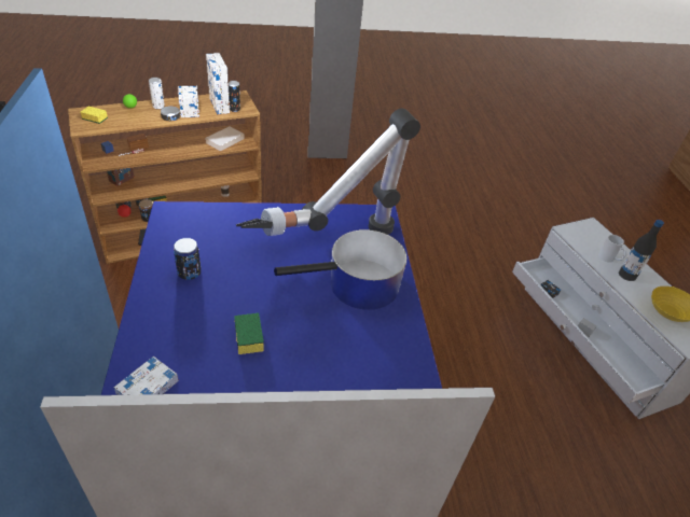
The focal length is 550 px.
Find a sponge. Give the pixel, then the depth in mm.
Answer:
[249,333], 1335 mm

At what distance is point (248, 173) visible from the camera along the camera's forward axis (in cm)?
284.7

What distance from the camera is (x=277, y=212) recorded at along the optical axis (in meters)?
1.529

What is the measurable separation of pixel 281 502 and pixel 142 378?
425mm

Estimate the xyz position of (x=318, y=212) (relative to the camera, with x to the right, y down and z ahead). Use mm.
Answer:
(-77, -133, 1592)

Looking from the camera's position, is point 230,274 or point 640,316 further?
point 640,316

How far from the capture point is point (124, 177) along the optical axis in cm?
268.6

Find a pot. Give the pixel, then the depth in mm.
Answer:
(361, 262), 1609 mm

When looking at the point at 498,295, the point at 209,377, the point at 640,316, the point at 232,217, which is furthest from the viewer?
the point at 498,295

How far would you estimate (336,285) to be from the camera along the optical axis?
147.6cm

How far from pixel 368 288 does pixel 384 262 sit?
0.195 meters

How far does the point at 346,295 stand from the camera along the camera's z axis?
1.464m

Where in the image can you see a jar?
[187,259]

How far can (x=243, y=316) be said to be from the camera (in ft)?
4.504

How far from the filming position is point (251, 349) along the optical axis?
132.8cm

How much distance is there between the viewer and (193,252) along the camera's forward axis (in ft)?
4.739

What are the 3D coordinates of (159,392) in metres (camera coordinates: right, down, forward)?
(-0.415, 0.299, 1.216)

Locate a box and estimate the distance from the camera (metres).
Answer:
(148, 379), 1.226 metres

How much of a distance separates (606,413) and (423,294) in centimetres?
97.7

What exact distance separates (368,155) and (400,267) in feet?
1.060

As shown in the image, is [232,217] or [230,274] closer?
[230,274]
